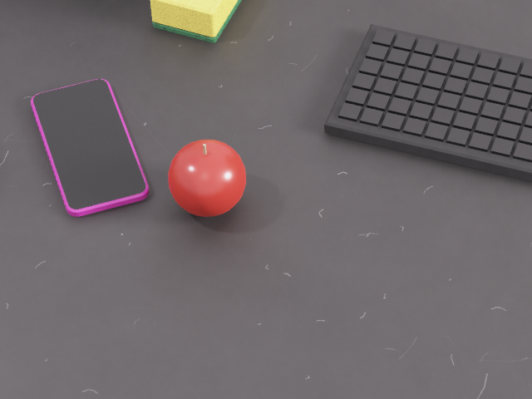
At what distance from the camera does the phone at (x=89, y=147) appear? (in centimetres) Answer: 163 cm
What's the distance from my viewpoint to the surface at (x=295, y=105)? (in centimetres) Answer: 166 cm
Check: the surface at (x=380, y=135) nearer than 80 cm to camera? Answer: no
